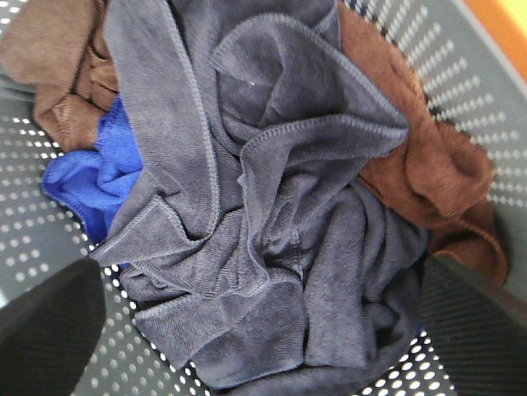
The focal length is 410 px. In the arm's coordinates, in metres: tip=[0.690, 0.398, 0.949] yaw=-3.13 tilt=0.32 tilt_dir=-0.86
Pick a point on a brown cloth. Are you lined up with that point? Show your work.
Brown cloth: pixel (412, 156)
Spot straight below the gripper: (307, 197)
Gap right in the image ≈ 0.063 m
Gap up in the image ≈ 0.032 m
Image right, in the arm's axes = (cos(yaw), sin(yaw)) = (cos(-3.13), sin(-3.13)) = (-1.000, -0.012)
Image up, in the arm's axes = (-sin(yaw), cos(yaw)) = (0.012, -1.000)
Move = gap right × image right + gap up × image up = 0.063 × (-1.000, -0.012) + 0.032 × (0.012, -1.000) = (-0.063, -0.033) m
Goal = tip + move = (0.690, 0.398) + (-0.063, -0.033) = (0.627, 0.365) m
Distance to move = √((-0.063)² + (-0.033)²) = 0.071 m
Lined up (within 0.02 m)? 0.071 ≥ 0.02, so no
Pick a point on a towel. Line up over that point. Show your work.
Towel: pixel (272, 223)
Spot straight below the gripper: (307, 197)
Gap right in the image ≈ -0.023 m
Gap up in the image ≈ -0.017 m
Image right, in the arm's axes = (cos(yaw), sin(yaw)) = (cos(-3.13), sin(-3.13)) = (-1.000, -0.012)
Image up, in the arm's axes = (-sin(yaw), cos(yaw)) = (0.012, -1.000)
Move = gap right × image right + gap up × image up = -0.023 × (-1.000, -0.012) + (-0.017) × (0.012, -1.000) = (0.023, 0.017) m
Goal = tip + move = (0.690, 0.398) + (0.023, 0.017) = (0.713, 0.415) m
Distance to move = √(0.023² + 0.017²) = 0.029 m
Lined up already (within 0.02 m)? 0.029 ≥ 0.02, so no
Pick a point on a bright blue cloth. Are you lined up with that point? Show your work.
Bright blue cloth: pixel (91, 181)
Spot straight below the gripper: (307, 197)
Gap right in the image ≈ -0.154 m
Gap up in the image ≈ 0.008 m
Image right, in the arm's axes = (cos(yaw), sin(yaw)) = (cos(-3.13), sin(-3.13)) = (-1.000, -0.012)
Image up, in the arm's axes = (-sin(yaw), cos(yaw)) = (0.012, -1.000)
Move = gap right × image right + gap up × image up = -0.154 × (-1.000, -0.012) + 0.008 × (0.012, -1.000) = (0.154, -0.006) m
Goal = tip + move = (0.690, 0.398) + (0.154, -0.006) = (0.844, 0.392) m
Distance to move = √(0.154² + (-0.006)²) = 0.154 m
Lined up (within 0.02 m)? 0.154 ≥ 0.02, so no
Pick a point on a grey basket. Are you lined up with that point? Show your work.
Grey basket: pixel (25, 232)
Spot straight below the gripper: (307, 197)
Gap right in the image ≈ -0.169 m
Gap up in the image ≈ -0.019 m
Image right, in the arm's axes = (cos(yaw), sin(yaw)) = (cos(-3.13), sin(-3.13)) = (-1.000, -0.012)
Image up, in the arm's axes = (-sin(yaw), cos(yaw)) = (0.012, -1.000)
Move = gap right × image right + gap up × image up = -0.169 × (-1.000, -0.012) + (-0.019) × (0.012, -1.000) = (0.169, 0.021) m
Goal = tip + move = (0.690, 0.398) + (0.169, 0.021) = (0.859, 0.419) m
Distance to move = √(0.169² + 0.021²) = 0.170 m
Lined up (within 0.02 m)? 0.170 ≥ 0.02, so no
